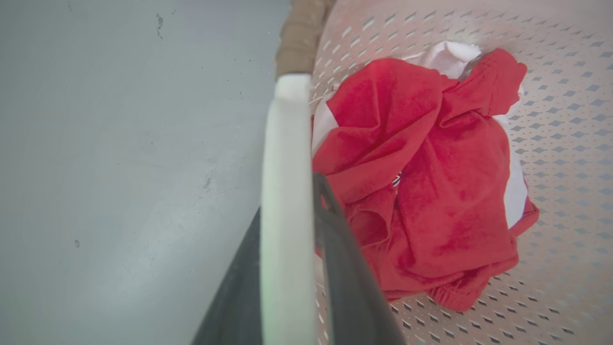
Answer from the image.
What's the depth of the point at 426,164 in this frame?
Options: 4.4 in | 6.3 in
6.3 in

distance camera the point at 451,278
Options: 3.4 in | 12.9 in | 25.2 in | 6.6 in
6.6 in

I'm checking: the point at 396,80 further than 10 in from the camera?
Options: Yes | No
No

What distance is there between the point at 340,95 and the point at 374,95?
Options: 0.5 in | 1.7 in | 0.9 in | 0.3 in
0.9 in

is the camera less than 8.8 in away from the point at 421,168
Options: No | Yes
Yes

